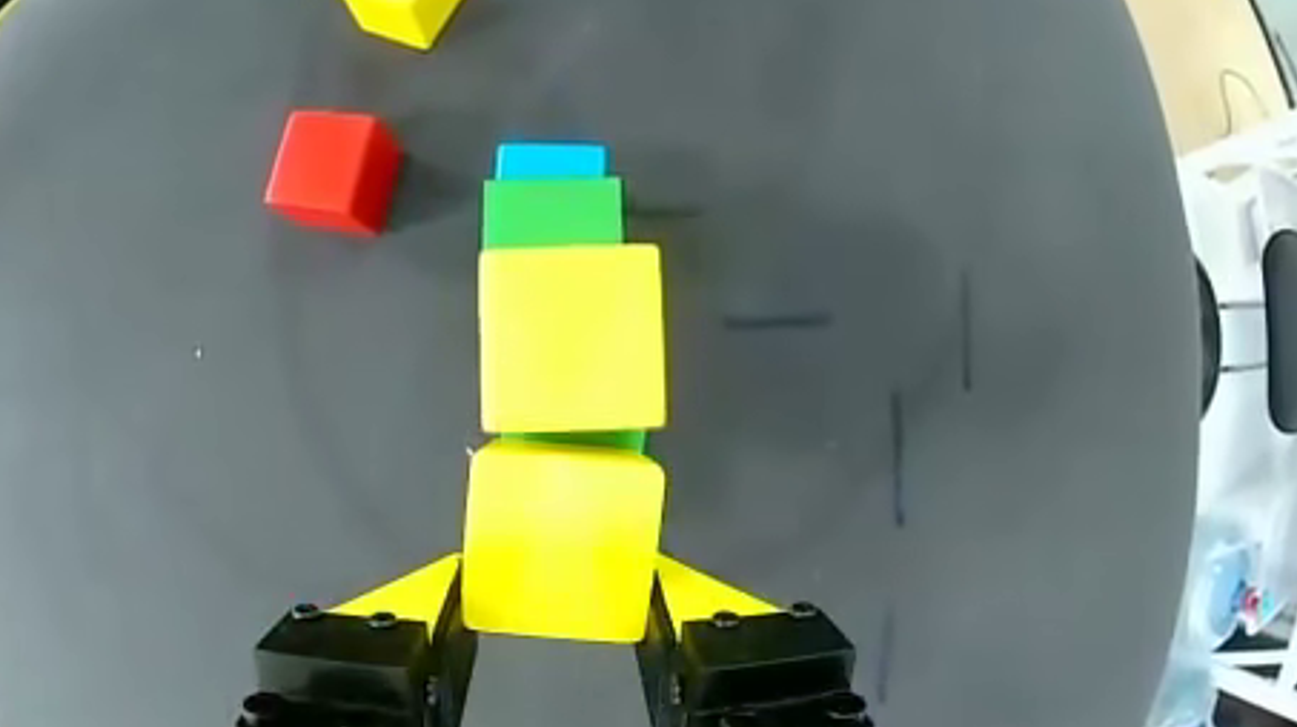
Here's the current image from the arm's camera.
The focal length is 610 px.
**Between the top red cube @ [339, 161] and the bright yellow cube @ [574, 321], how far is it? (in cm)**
10.5 cm

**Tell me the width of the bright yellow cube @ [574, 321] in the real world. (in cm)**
2.9 cm

